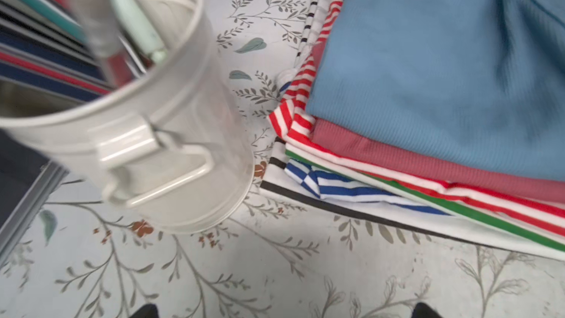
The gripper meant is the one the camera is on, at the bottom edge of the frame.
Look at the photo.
Operator: To grab the white pencil cup, do I steer left or right? Use a full sentence.
Robot: Compared with the jaws, the white pencil cup is off to the left.
Operator: Going 140 millimetres along the direction the fingers point: short of the pink garment located at (332, 137) still? Answer yes or no.
Robot: no
Operator: How far ahead of the fingertips, along the approach axis, is the white pencil cup? Use a full sentence.
Robot: In the gripper's forward direction, the gap from the tips to the white pencil cup measures 22 millimetres.
Operator: how to center the jaws on the pink garment located at (332, 137)? left or right, up or down, how much
Use a full sentence.
Robot: Lining the jaws up with the pink garment located at (332, 137) requires a translation of 28 millimetres to the right and 39 millimetres up.
